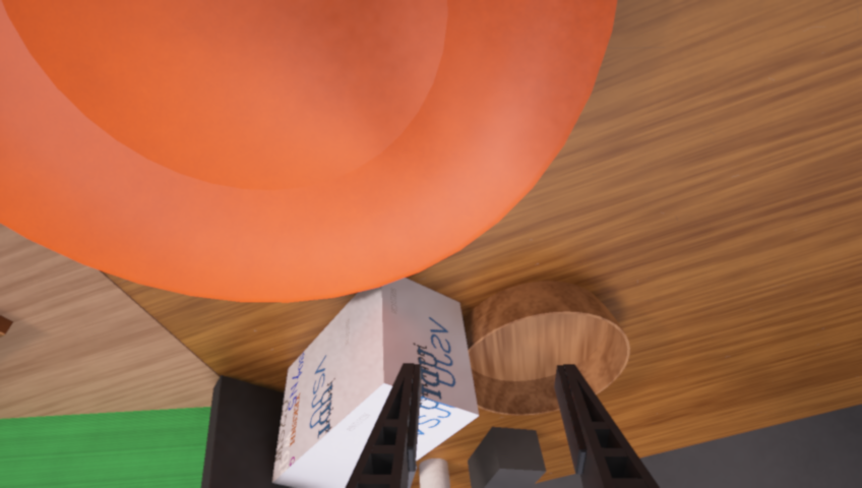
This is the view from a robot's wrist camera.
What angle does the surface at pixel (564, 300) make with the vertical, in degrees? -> 9°.
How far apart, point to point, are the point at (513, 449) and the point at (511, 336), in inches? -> 4.6 inches.
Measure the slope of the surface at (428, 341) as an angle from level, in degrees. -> 90°.
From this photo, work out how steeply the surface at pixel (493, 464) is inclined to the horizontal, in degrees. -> 89°.
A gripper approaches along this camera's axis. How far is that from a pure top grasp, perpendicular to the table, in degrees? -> 42°.
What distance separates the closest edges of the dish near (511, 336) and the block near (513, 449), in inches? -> 2.4 inches.
